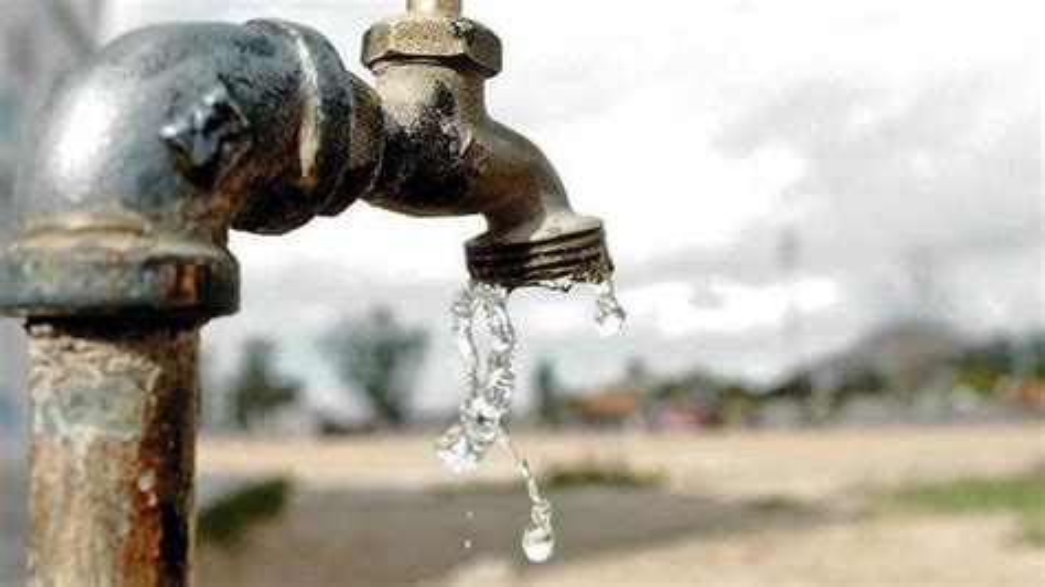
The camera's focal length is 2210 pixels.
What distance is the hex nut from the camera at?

around 409 millimeters

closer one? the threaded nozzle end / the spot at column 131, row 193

the spot at column 131, row 193

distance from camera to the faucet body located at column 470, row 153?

around 413 millimeters

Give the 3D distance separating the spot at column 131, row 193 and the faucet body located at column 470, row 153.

around 91 millimeters

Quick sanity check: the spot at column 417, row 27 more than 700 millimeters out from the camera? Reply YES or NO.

NO

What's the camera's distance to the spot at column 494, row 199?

around 422 millimeters

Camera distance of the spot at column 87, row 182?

around 339 millimeters

